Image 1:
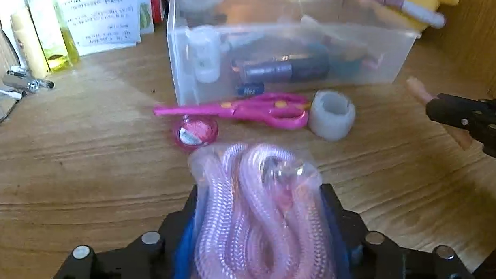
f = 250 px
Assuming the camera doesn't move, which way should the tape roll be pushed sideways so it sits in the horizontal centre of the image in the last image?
left
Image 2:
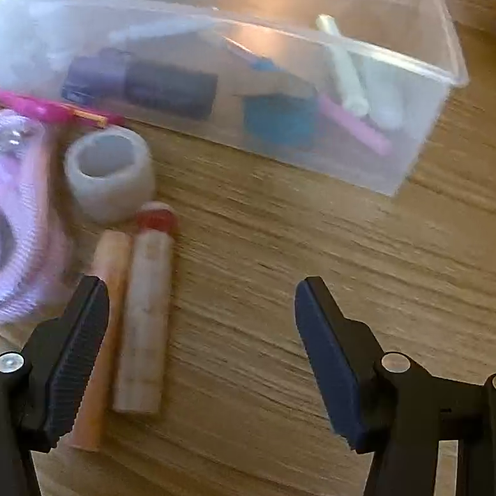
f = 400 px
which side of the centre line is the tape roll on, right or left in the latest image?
left
